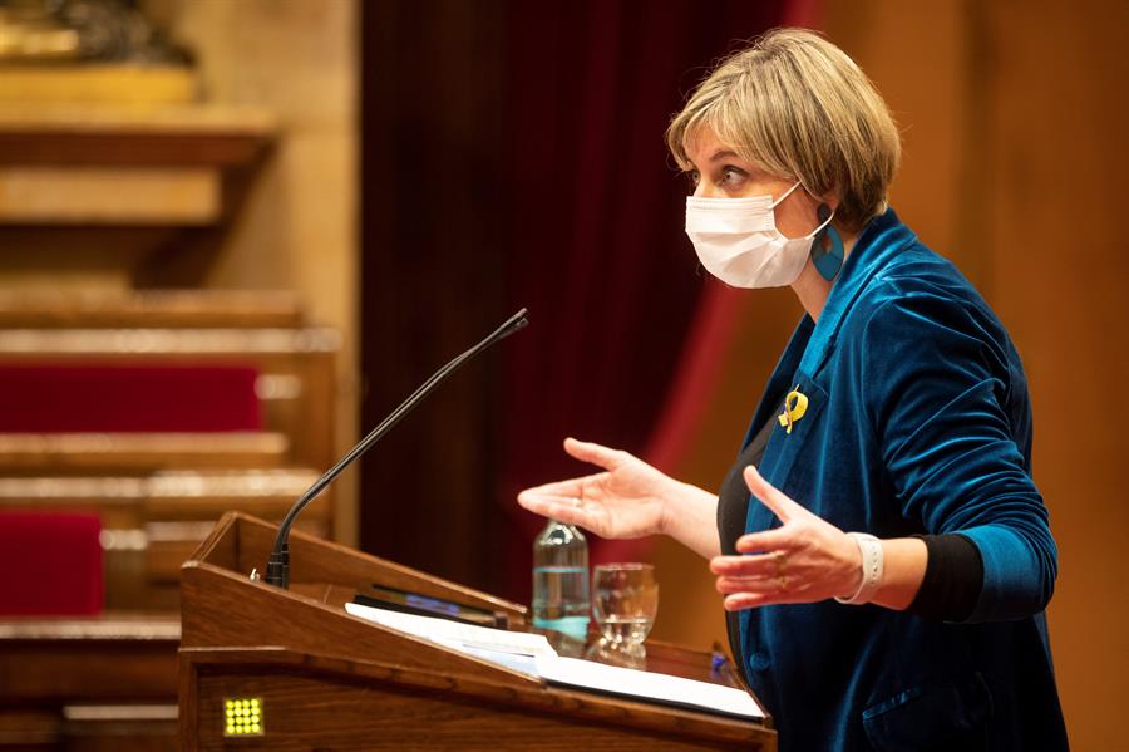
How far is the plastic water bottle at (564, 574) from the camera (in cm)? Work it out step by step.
Edges: (568, 524), (568, 639)
Actual size across the line of sight ≈ 10.8 cm
Size in the image = 639 - 524 = 115 px
Focal length ≈ 7700 px
Distance from the camera = focal length * actual size / size in the image = 7700 * 10.8 / 115 = 723.1 cm
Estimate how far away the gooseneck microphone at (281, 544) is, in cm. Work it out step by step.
Edges: (519, 310), (268, 584)
Actual size across the line of sight ≈ 33.2 cm
Size in the image = sqrt((519 - 268)^2 + (584 - 310)^2) = 372 px
Distance from the camera = focal length * actual size / size in the image = 7700 * 33.2 / 372 = 687.2 cm
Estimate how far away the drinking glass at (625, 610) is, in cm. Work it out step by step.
Edges: (626, 562), (626, 657)
Actual size across the line of sight ≈ 8.8 cm
Size in the image = 657 - 562 = 95 px
Distance from the camera = focal length * actual size / size in the image = 7700 * 8.8 / 95 = 713.3 cm
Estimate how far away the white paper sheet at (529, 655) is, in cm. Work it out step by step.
Edges: (344, 605), (765, 719)
Actual size across the line of sight ≈ 38.6 cm
Size in the image = sqrt((765 - 344)^2 + (719 - 605)^2) = 436 px
Distance from the camera = focal length * actual size / size in the image = 7700 * 38.6 / 436 = 681.7 cm
